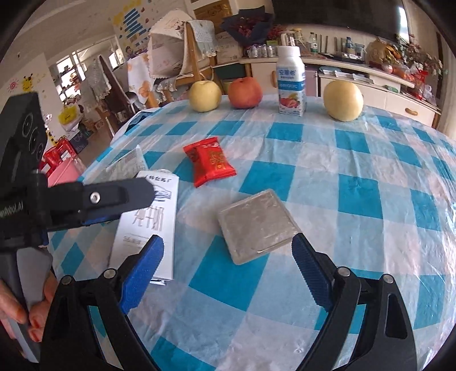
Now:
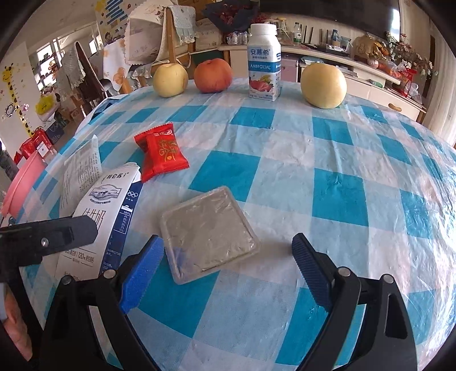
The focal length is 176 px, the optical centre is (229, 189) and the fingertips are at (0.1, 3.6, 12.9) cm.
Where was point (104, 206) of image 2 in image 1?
[161, 204]
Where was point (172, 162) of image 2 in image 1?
[222, 170]
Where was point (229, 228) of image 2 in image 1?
[276, 220]
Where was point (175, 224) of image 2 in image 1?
[232, 219]
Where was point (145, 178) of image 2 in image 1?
[198, 184]
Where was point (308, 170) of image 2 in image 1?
[334, 175]
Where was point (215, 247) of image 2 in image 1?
[267, 234]
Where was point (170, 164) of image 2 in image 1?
[220, 172]
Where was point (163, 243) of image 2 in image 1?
[222, 234]
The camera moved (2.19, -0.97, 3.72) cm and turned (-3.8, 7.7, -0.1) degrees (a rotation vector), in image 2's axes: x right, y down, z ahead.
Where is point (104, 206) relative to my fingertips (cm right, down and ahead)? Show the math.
In image 1: (161, 204)
Lens distortion: too large to triangulate
Estimated depth ≈ 12.5 cm
Right of the camera ≈ -11.0 cm
Down from the camera ≈ 1.6 cm
From the fingertips = (right, down, depth) - fingertips = (-11.0, 1.6, 12.5) - (0.1, 3.6, 12.9) = (-11.1, -2.0, -0.4) cm
Would closing now pinch that exact spot? no
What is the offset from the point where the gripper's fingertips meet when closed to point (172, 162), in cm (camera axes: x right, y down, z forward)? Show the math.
In image 1: (222, 170)
Lens distortion: too large to triangulate
Estimated depth ≈ 17.4 cm
Right of the camera ≈ -5.9 cm
Down from the camera ≈ -2.7 cm
From the fingertips = (right, down, depth) - fingertips = (-5.9, -2.7, 17.4) - (0.1, 3.6, 12.9) = (-6.0, -6.3, 4.5) cm
Would closing now pinch that exact spot? no
